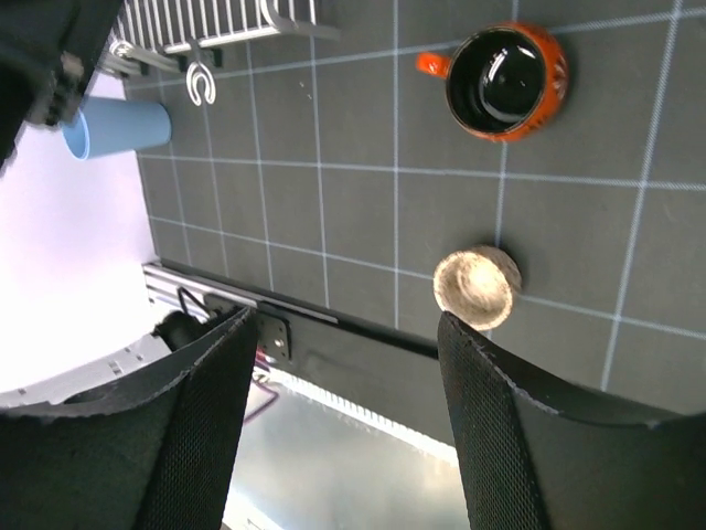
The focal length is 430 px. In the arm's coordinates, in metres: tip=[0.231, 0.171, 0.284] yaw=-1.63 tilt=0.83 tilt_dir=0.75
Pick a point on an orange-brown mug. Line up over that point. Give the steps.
Orange-brown mug: pixel (505, 76)
Going straight down, the gripper lands at: (559, 202)
Gap right in the image ≈ -0.049 m
Gap up in the image ≈ 0.095 m
Image right, in the arm's axes = (cos(yaw), sin(yaw)) = (cos(-1.63), sin(-1.63)) = (-0.059, -0.998)
Image up, in the arm's axes = (-sin(yaw), cos(yaw)) = (0.998, -0.059)
Move = gap right * image right + gap up * image up = -0.049 * (-0.059, -0.998) + 0.095 * (0.998, -0.059) = (0.098, 0.043) m
Goal = tip + move = (0.231, 0.171) + (0.098, 0.043) = (0.329, 0.214) m
Distance to move = sqrt(0.098^2 + 0.043^2) = 0.107 m
Lined up before the move (within 0.02 m)? 0.107 >= 0.02, so no
